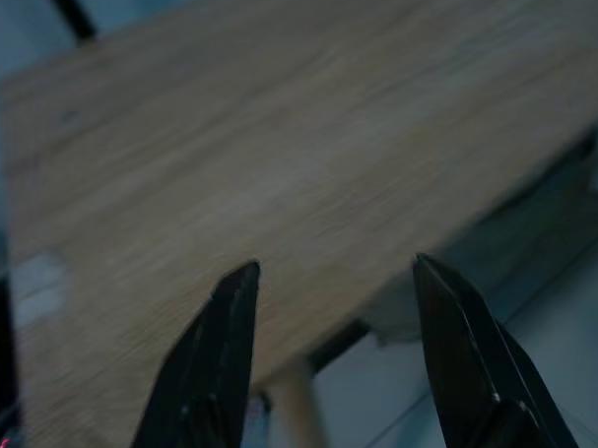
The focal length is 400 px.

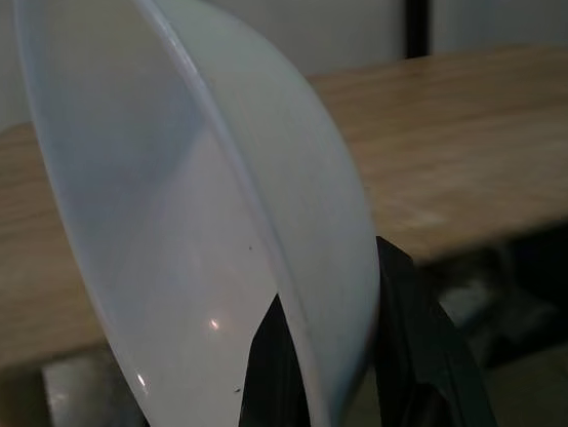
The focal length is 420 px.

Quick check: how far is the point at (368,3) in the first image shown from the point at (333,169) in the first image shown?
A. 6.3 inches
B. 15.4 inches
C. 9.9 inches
C
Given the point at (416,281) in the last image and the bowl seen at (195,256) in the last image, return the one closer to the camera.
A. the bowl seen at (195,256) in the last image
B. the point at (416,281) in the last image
B
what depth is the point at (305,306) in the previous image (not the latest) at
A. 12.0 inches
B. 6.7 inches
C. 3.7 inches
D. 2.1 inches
B
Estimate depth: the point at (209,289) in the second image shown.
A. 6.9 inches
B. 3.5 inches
A
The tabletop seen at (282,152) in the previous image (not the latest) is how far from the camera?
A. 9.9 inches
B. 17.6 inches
A
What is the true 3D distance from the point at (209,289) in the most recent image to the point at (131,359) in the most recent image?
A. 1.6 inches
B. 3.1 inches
A
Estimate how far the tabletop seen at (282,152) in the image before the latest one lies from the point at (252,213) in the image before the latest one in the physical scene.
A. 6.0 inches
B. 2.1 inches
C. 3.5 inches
B
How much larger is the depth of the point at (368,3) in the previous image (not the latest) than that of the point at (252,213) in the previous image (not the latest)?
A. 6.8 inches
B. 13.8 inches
A
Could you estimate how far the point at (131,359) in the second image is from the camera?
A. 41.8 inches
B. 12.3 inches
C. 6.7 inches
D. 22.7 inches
C
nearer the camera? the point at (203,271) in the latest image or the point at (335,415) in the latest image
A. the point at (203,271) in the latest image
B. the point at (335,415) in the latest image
B
